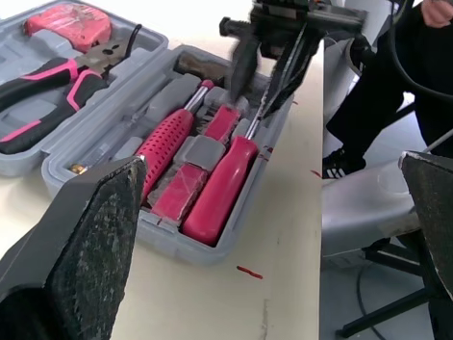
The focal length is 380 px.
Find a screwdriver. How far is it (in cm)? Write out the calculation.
Pixel: (160, 147)
Edge pixels: (156, 127), (181, 144)
Span in pixels = sqrt((181 - 156)**2 + (144 - 127)**2) = 30 px
Actual span ~ 2.1 cm
Depth = focal length * actual span / span in pixels = 380 * 2.1 / 30 = 26.6 cm
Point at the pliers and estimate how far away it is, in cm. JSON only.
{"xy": [88, 70], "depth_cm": 28.1}
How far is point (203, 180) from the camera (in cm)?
23.6
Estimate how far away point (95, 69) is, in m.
0.289
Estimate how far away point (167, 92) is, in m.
0.291
